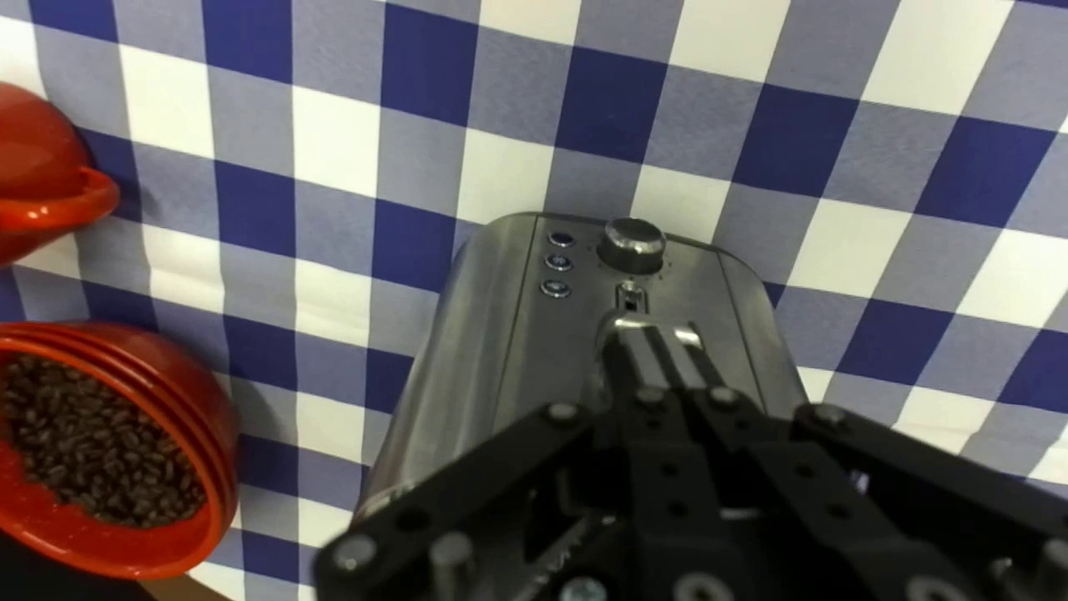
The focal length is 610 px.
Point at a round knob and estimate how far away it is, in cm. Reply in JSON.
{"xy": [633, 244], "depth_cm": 23.4}
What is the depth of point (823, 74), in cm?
25.1
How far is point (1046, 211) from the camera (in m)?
0.266
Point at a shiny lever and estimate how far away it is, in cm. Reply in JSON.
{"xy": [631, 290], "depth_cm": 22.7}
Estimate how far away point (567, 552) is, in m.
0.119
